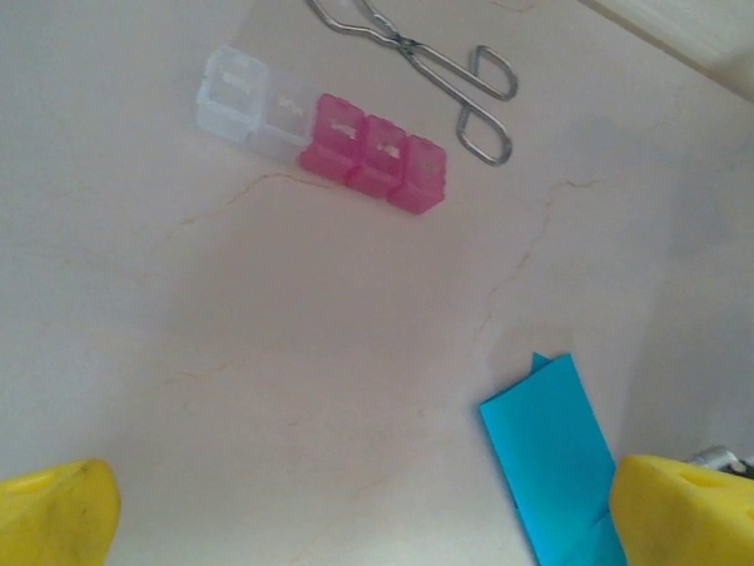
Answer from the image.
In the approach direction, what's the distance between the fingertips and the pink block at 375,153?
A) 211 mm B) 140 mm C) 485 mm D) 320 mm
Answer:
A
For alignment with the pink block at 375,153, how much vertical motion in the tool frame does the gripper need?
A) 27 mm down B) 27 mm up
Answer:
B
Find the distance between the paper at 555,463 and the camera.
A) 296 mm B) 2408 mm C) 1197 mm D) 595 mm
Answer:
A
Left/right offset of the paper at 555,463 with respect to the end effector?
A) 118 mm right B) 118 mm left
Answer:
A
Estimate how far the pink block at 375,153 sits to the left or right of the gripper tips.
Answer:
8 mm right
